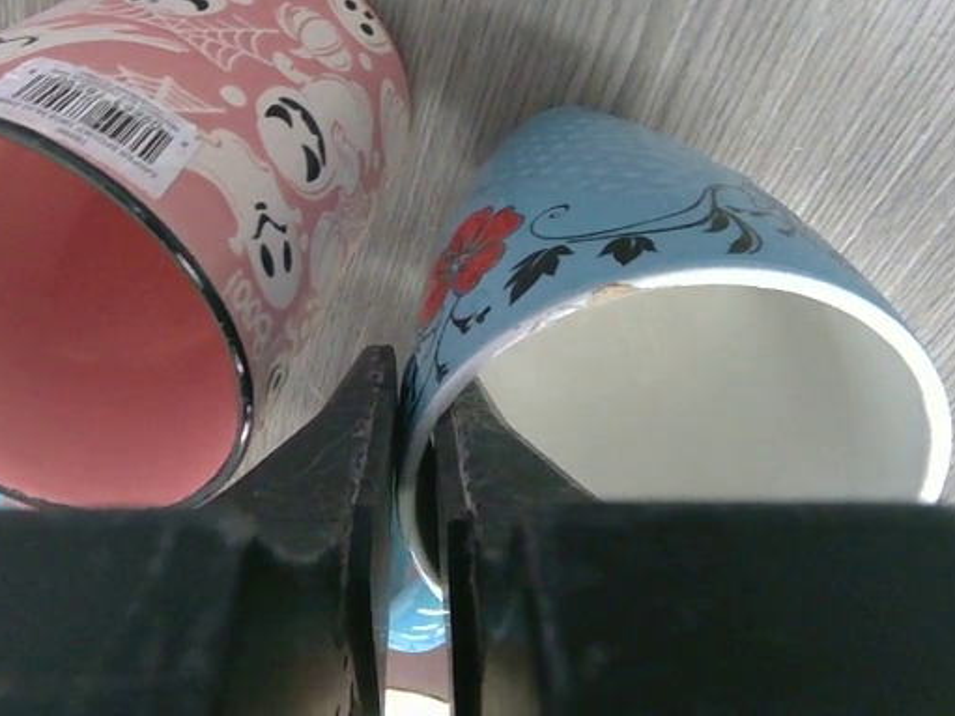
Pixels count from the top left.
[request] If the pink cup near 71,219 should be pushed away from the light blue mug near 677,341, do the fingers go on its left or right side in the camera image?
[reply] right
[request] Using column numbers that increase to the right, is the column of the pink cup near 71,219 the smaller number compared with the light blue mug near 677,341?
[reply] yes
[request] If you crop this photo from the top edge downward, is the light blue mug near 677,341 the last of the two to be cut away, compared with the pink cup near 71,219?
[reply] yes
